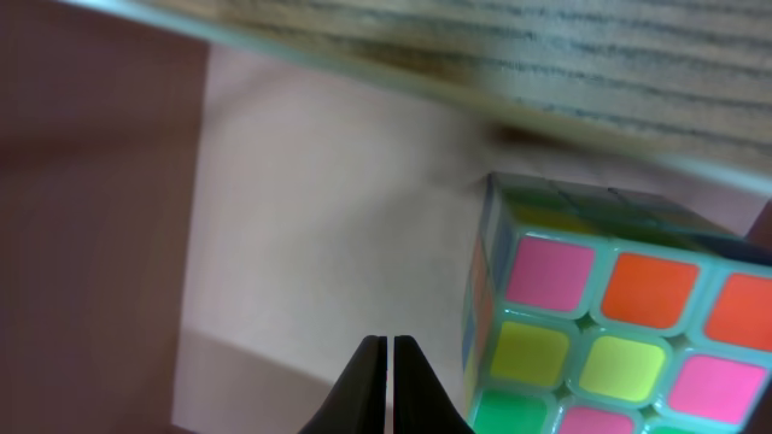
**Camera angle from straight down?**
around 20°

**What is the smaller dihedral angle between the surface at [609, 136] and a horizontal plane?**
around 0°

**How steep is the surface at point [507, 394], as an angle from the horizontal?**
around 1°

